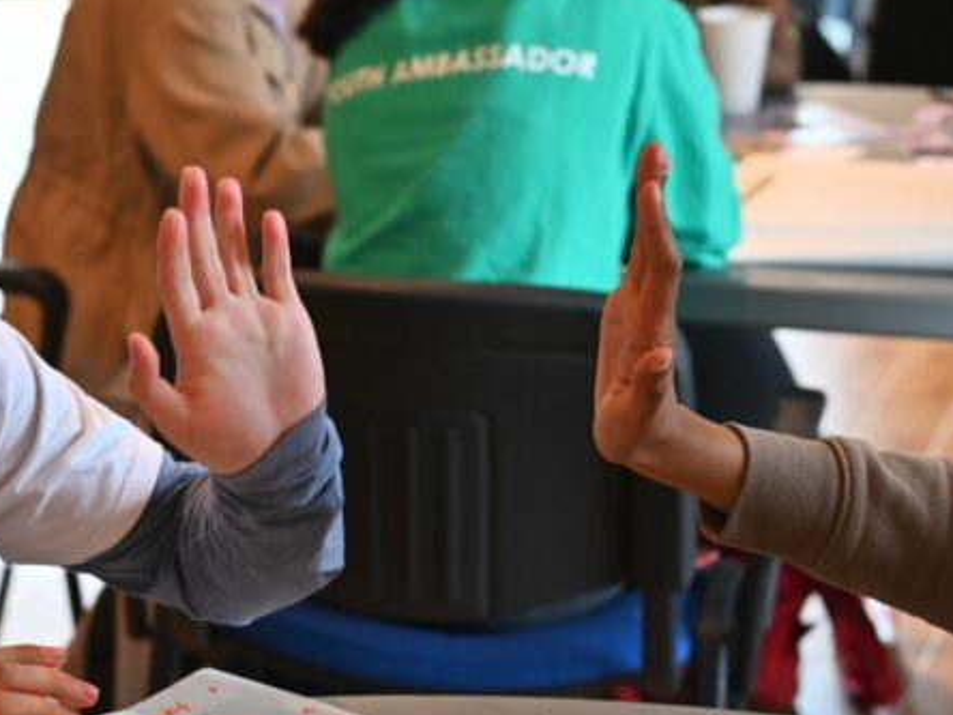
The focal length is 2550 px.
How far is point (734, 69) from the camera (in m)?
3.656
